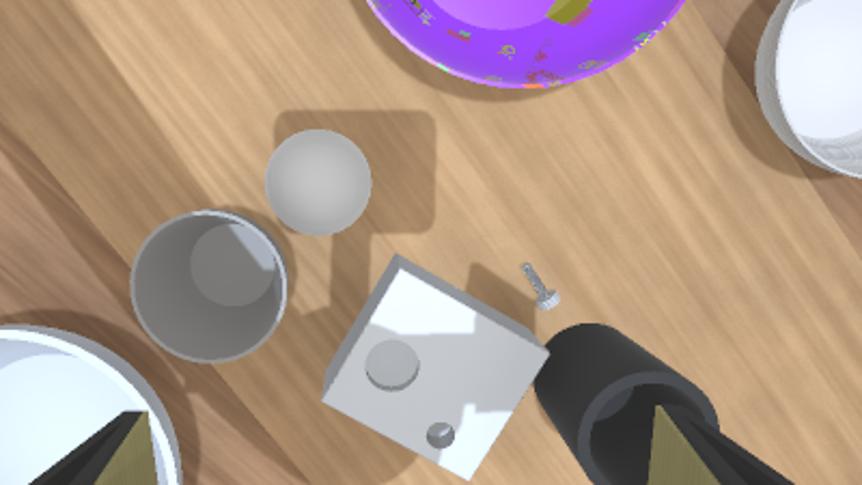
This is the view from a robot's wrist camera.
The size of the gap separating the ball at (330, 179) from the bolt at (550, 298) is 7 centimetres.
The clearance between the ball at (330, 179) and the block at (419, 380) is 2 centimetres.
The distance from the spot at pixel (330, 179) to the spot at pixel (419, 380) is 8 centimetres.
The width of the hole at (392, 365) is 2 centimetres.
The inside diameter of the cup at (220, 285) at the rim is 5 centimetres.
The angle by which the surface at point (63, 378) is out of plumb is 90 degrees.
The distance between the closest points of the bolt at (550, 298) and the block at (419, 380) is 1 centimetre.
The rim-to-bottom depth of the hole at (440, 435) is 1 centimetre.
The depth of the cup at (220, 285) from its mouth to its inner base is 4 centimetres.
